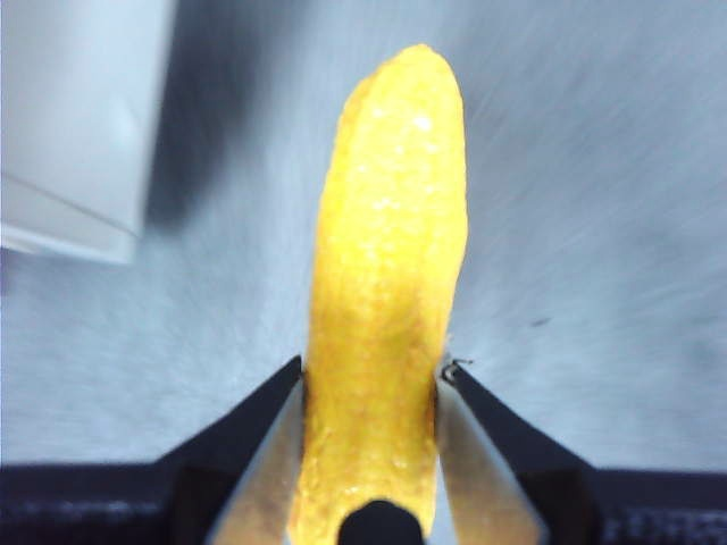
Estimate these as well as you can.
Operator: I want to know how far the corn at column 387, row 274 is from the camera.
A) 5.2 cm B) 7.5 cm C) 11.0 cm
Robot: C) 11.0 cm
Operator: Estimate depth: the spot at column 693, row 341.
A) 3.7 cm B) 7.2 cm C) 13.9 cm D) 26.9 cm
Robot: D) 26.9 cm
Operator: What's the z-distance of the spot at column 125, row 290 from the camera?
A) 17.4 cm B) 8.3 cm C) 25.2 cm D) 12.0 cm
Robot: C) 25.2 cm
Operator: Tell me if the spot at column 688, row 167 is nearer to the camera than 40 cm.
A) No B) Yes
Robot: B) Yes
